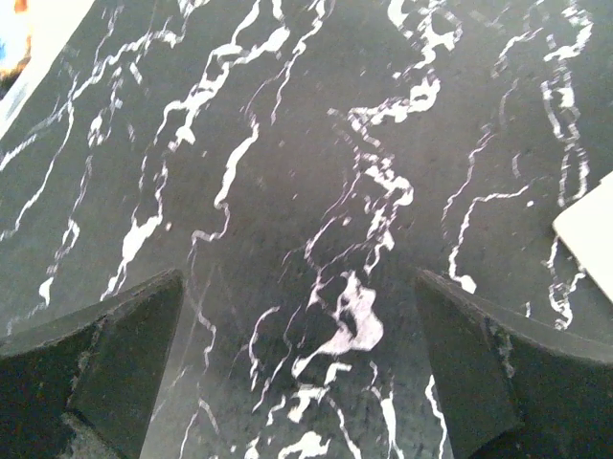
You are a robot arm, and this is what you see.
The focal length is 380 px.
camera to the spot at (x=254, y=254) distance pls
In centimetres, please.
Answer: 20.2 cm.
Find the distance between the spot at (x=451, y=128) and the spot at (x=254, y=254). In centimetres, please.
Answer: 14.3 cm.
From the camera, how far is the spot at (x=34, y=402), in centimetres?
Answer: 6.8 cm.
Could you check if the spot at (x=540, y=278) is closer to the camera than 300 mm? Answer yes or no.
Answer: Yes.
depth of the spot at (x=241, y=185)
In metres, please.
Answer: 0.217 m.
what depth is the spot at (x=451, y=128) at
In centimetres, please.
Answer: 23.0 cm.
